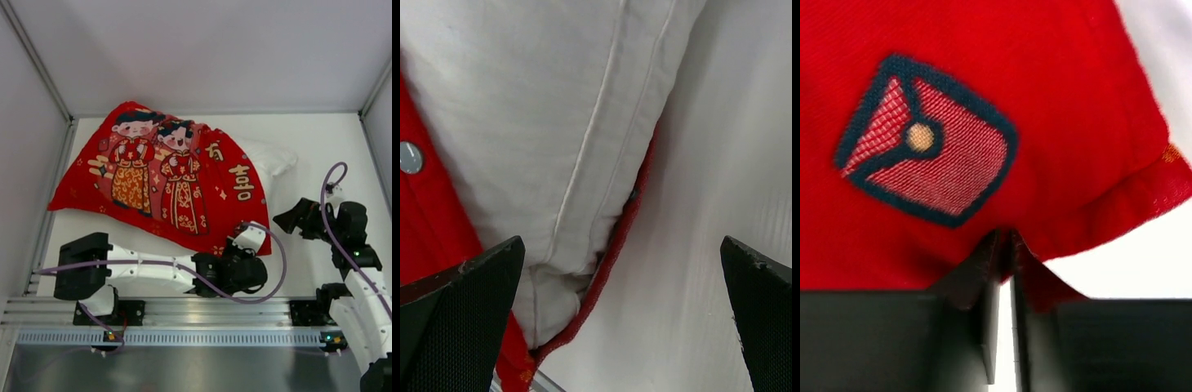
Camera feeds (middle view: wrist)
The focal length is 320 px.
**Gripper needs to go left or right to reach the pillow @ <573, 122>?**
To grasp the pillow @ <573, 122>, the jaws have to slide left.

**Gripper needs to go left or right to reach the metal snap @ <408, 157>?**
To grasp the metal snap @ <408, 157>, the jaws have to slide left.

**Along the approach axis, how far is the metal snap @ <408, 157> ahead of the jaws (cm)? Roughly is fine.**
Along where the gripper points, the separation between its tips and the metal snap @ <408, 157> is 2 centimeters.

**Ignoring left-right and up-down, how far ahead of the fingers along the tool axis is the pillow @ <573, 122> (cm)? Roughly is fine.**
Along the gripper's pointing direction, the pillow @ <573, 122> lies ahead of the fingertips by 5 centimeters.

